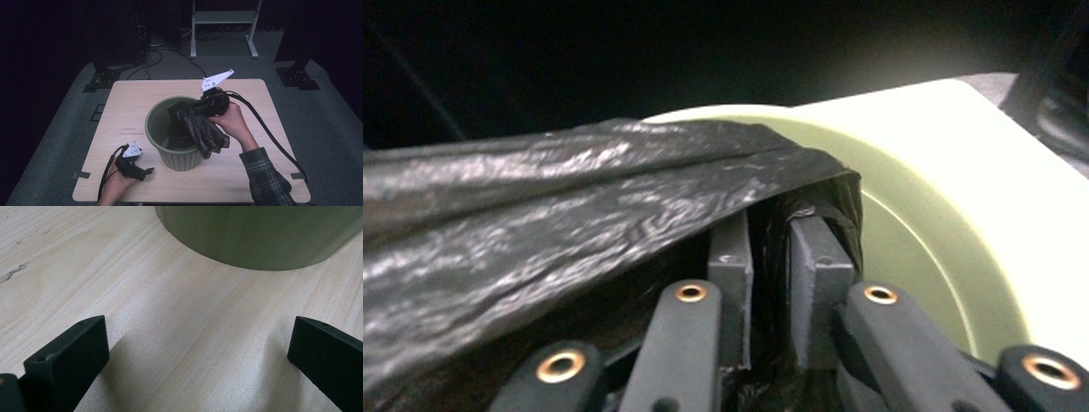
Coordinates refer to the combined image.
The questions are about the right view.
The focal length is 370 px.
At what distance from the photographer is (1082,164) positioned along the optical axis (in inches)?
49.83

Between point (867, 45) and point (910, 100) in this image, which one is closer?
point (910, 100)

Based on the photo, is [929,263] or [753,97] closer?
[929,263]

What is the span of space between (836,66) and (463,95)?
3.855ft

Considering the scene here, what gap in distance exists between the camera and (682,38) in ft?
3.52

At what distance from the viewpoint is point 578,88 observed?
1143 millimetres

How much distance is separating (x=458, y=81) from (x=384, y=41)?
17.2 cm

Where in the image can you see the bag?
[560, 232]

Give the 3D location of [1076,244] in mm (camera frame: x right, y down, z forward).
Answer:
(332, 37, 350)

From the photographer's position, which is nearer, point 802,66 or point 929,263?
point 929,263

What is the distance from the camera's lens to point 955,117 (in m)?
0.49

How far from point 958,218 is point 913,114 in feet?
1.34

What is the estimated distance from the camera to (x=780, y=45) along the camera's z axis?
113.5 cm

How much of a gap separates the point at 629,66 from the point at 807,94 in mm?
596

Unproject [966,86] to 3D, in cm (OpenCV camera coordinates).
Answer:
(34.9, -17.2, 53.4)

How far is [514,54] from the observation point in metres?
1.04

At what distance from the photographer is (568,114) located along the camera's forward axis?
120.6cm

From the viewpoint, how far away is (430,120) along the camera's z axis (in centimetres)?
116.1
